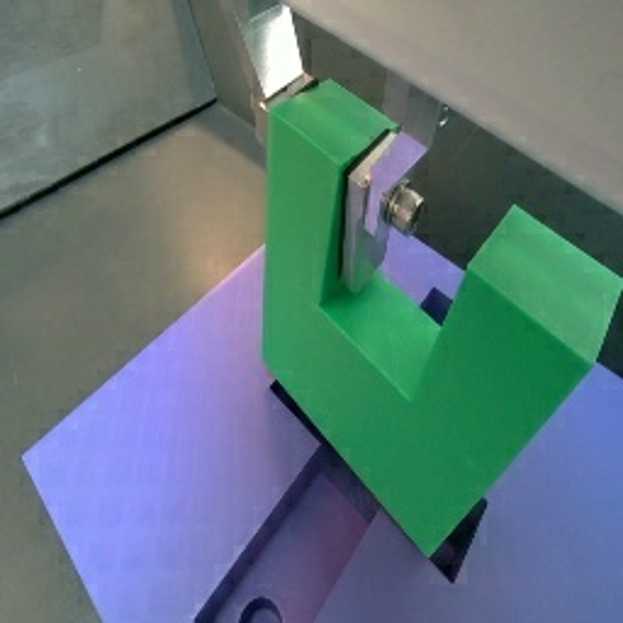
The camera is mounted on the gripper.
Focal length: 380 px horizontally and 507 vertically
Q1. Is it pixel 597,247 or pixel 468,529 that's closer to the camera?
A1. pixel 468,529

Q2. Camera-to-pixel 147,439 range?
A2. 7.0 inches

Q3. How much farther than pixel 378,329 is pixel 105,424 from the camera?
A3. 1.8 inches

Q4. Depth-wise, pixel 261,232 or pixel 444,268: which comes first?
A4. pixel 444,268

